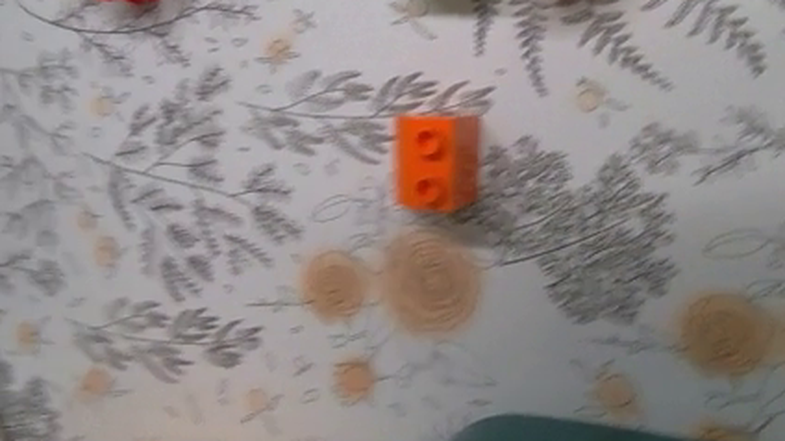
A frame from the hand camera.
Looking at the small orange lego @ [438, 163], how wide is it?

About 3.0 cm.

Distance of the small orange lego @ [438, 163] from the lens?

About 24.2 cm.

